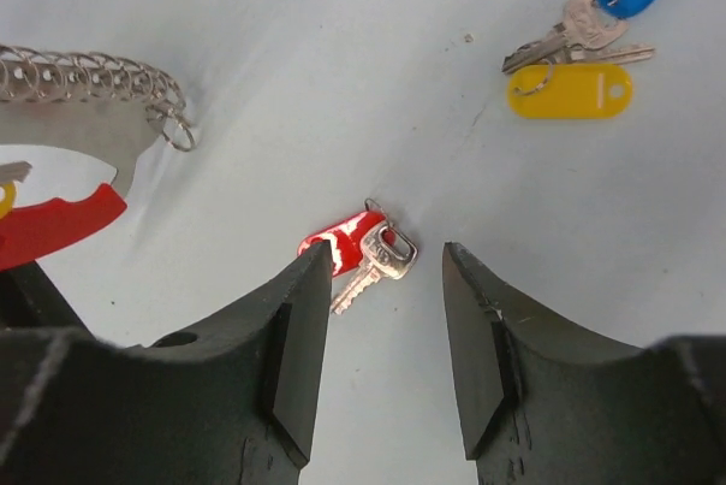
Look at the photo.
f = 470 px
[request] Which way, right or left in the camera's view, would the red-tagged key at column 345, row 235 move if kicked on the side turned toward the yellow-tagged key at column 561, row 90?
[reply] left
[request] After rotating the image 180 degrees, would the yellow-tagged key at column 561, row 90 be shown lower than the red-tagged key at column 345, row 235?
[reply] yes
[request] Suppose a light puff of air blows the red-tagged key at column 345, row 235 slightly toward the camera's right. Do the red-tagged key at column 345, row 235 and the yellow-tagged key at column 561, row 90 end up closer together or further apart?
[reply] closer together
